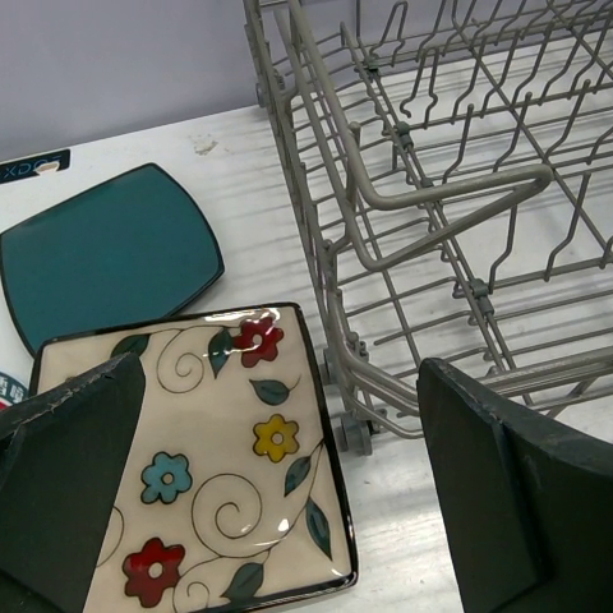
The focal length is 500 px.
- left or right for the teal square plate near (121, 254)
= left
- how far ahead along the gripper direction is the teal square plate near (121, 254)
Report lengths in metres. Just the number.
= 0.241
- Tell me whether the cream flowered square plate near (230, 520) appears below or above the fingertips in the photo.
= below
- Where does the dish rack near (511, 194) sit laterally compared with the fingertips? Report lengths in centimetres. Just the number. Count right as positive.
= +7.6
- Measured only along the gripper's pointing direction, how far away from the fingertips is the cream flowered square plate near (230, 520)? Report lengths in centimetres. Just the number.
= 1.8
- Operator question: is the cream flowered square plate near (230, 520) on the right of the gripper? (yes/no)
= no
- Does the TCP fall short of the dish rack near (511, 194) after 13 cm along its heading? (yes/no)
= no
